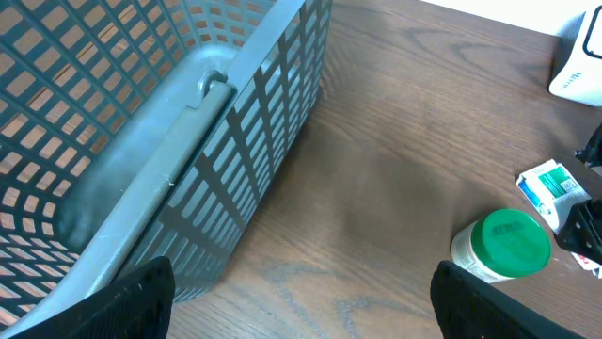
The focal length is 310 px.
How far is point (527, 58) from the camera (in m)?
0.503
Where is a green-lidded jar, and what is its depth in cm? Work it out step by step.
Location: (500, 248)
Edge pixels: (491, 212), (508, 279)
Span in the image = √((508 - 491)² + (279 - 212)²) = 69 px
Physical span ≈ 6.6 cm
Distance = focal length × physical span / span in the image = 310 × 6.6 / 69 = 29.7 cm
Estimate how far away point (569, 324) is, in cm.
33.9
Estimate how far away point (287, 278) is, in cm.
37.3
